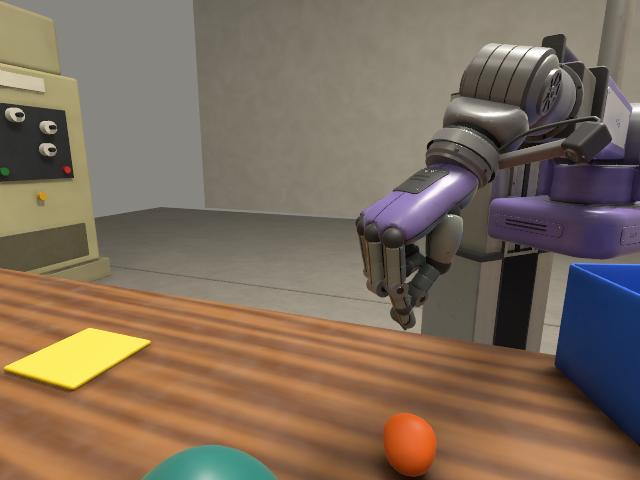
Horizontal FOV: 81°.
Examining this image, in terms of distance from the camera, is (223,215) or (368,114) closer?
(368,114)

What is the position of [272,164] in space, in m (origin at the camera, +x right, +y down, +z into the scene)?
(-0.987, -1.569, 7.763)

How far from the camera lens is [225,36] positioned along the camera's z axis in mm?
7546

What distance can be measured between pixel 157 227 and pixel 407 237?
643.8cm

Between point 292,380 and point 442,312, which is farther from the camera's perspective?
point 442,312

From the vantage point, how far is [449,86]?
636.8 cm

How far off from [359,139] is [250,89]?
8.235 ft

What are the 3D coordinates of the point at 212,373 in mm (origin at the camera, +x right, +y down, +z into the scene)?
(-144, 179, 501)

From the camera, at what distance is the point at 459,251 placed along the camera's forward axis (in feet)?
2.95

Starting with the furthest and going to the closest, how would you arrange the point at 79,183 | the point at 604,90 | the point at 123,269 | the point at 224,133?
the point at 224,133
the point at 123,269
the point at 79,183
the point at 604,90

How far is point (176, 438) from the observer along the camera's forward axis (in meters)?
0.39

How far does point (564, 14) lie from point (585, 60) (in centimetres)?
76.2

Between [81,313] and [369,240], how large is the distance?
2.074 ft

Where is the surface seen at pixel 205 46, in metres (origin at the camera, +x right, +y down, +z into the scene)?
(-2.372, -4.009, 7.737)

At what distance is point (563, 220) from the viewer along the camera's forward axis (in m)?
0.68

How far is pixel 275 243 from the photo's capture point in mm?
5037

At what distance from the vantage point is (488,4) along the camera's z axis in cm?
594.8

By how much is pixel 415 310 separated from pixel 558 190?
7.280 feet

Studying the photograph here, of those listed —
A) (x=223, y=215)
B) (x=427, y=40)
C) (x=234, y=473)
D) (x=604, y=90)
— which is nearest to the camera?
(x=234, y=473)

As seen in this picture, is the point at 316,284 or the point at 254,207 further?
the point at 254,207

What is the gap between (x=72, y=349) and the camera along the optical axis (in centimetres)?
54.5

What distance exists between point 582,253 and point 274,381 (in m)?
0.57

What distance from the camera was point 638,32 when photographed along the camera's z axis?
540.6 centimetres
